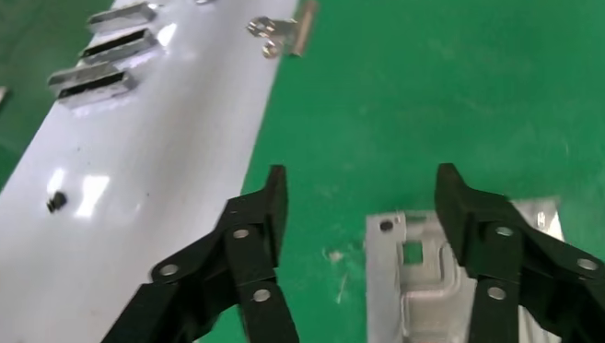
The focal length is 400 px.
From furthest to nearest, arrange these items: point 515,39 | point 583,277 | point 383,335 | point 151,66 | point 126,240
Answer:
point 151,66
point 126,240
point 515,39
point 383,335
point 583,277

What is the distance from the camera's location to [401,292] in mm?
219

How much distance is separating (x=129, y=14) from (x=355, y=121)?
0.52 metres

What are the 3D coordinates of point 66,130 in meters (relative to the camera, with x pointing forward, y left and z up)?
(0.589, 0.331, 0.058)

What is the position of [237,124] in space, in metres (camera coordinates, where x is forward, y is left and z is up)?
(0.479, 0.076, 0.055)

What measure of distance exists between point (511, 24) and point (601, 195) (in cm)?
14.7

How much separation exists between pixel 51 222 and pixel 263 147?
354 mm

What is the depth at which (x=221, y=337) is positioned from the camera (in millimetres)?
255

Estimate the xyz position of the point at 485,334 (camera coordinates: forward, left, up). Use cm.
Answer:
(8.1, -3.8, -3.4)

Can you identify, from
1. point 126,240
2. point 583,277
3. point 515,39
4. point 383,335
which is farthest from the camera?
point 126,240

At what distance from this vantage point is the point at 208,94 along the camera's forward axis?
52.1 cm

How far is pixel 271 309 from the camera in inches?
3.61

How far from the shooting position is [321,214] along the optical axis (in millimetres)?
266

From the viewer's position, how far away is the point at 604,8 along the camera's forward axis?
10.48 inches

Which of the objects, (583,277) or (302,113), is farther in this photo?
(302,113)

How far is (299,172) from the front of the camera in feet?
0.95

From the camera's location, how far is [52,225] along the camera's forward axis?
513 mm

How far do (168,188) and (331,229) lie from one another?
271mm

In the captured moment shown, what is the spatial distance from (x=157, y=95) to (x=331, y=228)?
0.39m

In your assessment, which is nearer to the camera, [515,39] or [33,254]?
[515,39]

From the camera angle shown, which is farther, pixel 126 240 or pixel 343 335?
pixel 126 240

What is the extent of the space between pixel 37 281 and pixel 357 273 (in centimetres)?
41.8

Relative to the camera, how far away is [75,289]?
17.95 inches
